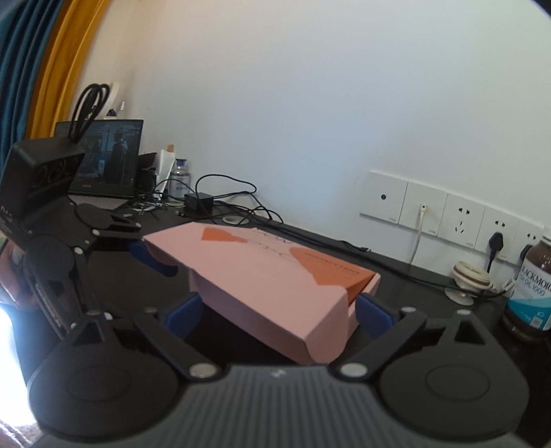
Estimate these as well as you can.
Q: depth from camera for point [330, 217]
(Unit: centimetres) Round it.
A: I'd estimate 55 centimetres.
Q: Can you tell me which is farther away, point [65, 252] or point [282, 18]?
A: Point [282, 18] is deeper.
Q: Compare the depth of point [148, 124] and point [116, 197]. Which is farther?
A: I think point [148, 124].
